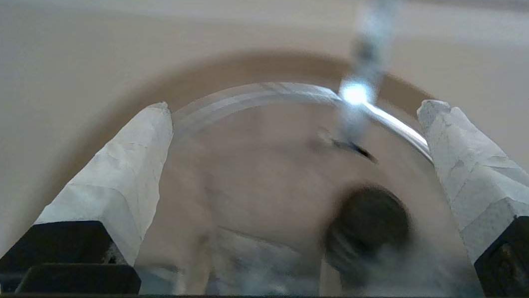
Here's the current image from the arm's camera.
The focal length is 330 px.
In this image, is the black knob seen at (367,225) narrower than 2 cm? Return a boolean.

false

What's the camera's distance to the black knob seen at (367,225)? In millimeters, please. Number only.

171

